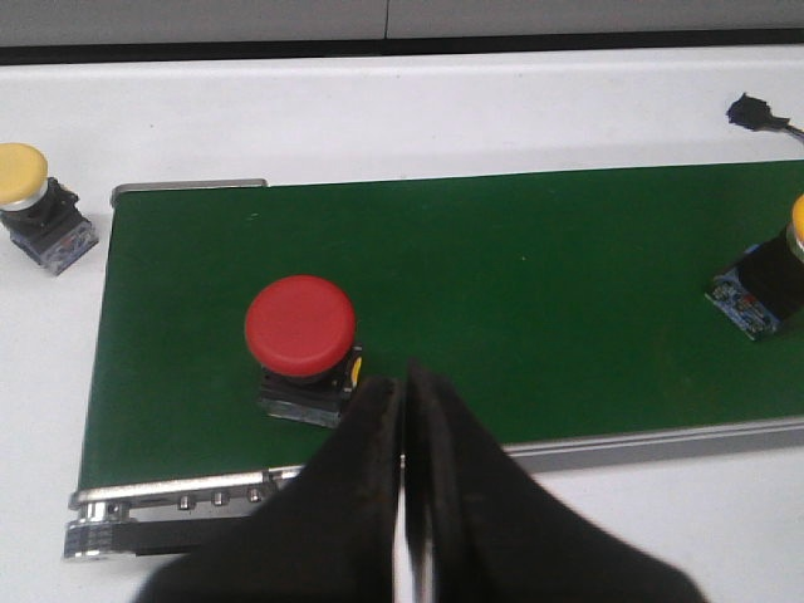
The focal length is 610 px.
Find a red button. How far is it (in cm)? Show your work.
Location: (299, 319)
Edge pixels: (245, 325), (354, 325)
Size in the image = 354 − 245 = 109 px
Physical size ≈ 4.0 cm
Depth = focal length × physical size ÷ size in the image = 610 × 4.0 ÷ 109 = 22.4 cm
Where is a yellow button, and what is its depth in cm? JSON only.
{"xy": [23, 166], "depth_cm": 31.9}
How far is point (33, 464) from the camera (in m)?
0.320
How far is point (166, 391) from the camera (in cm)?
27.4
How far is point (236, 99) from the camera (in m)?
0.447
